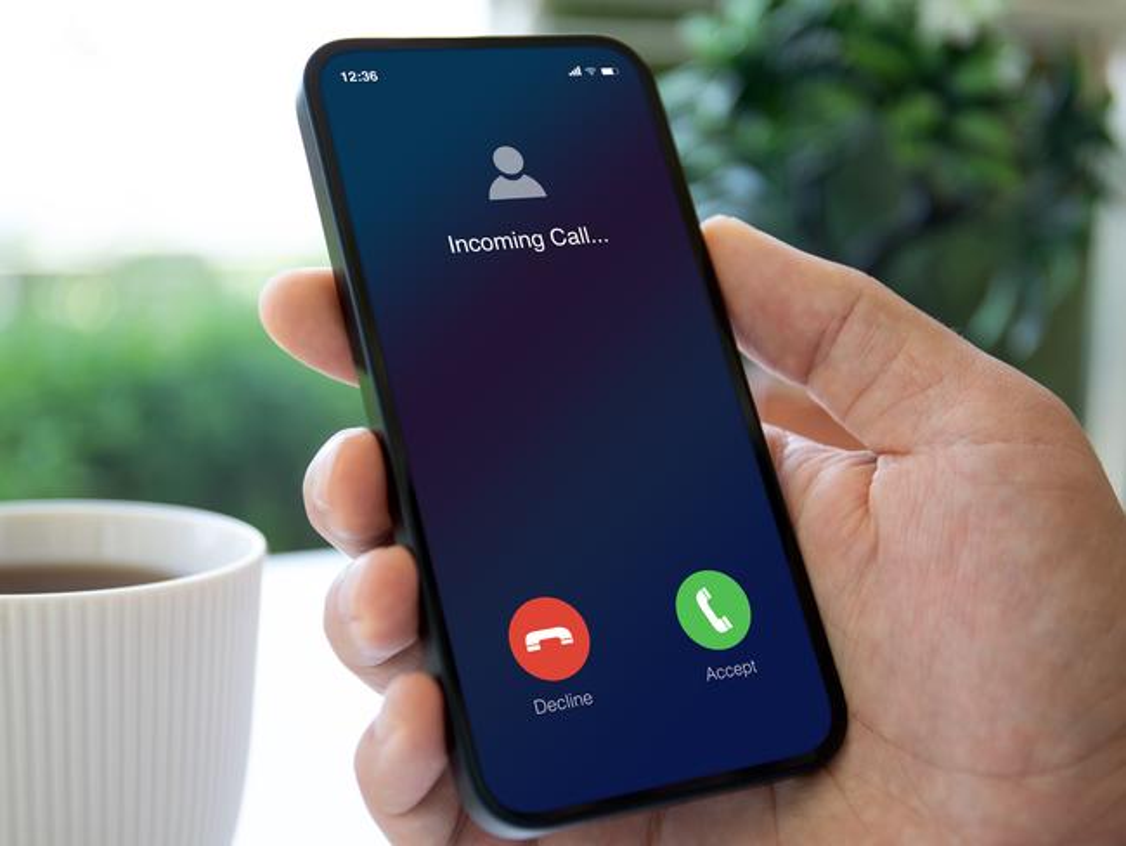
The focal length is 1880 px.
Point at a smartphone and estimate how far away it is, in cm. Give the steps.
Pixel: (562, 425)
Opposite edges: (444, 44), (679, 793)
Apparent size = sqrt((679 - 444)^2 + (793 - 44)^2) = 785 px
True size: about 14.5 cm
Distance from the camera = focal length * true size / apparent size = 1880 * 14.5 / 785 = 34.7 cm
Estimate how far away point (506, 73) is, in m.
0.369
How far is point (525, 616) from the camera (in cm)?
33.3
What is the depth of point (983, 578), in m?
0.339
